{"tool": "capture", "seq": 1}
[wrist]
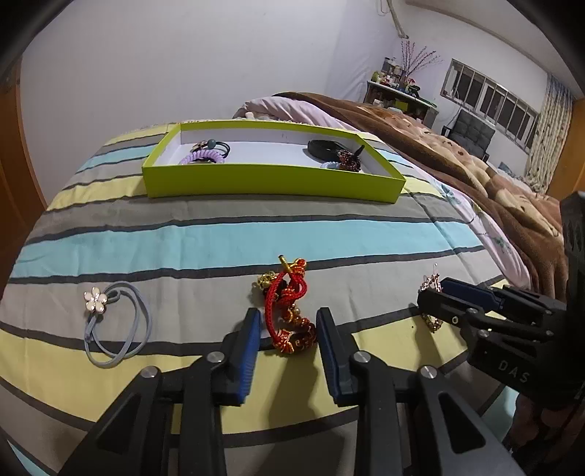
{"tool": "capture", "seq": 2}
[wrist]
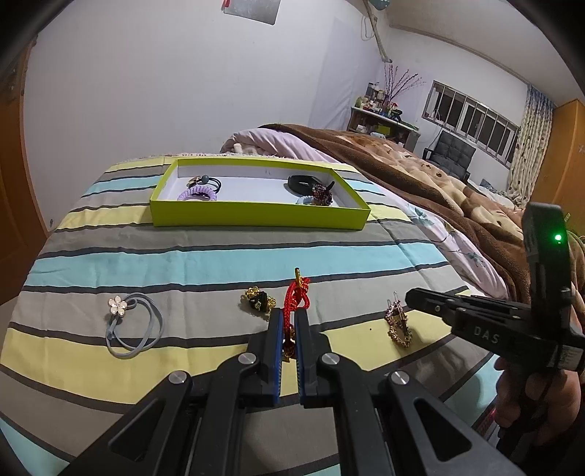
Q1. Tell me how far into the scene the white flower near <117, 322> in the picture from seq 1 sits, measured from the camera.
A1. Close to 106 mm.

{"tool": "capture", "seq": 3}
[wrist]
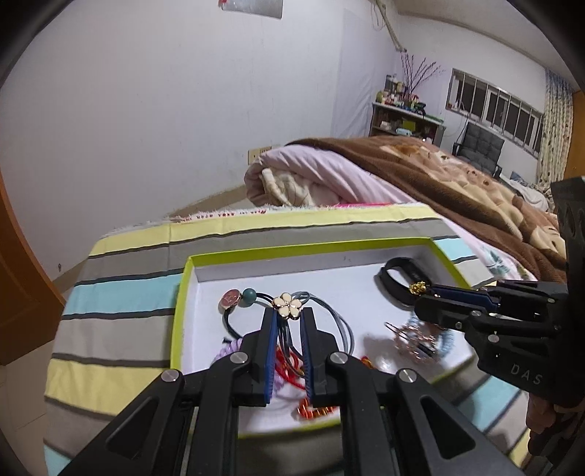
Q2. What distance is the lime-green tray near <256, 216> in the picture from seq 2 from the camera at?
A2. It's roughly 256 mm from the lens.

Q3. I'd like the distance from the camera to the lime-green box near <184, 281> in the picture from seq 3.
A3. About 175 mm.

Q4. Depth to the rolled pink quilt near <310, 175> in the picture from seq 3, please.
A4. The depth is 531 mm.

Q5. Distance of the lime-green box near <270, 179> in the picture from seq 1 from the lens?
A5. Roughly 200 mm from the viewpoint.

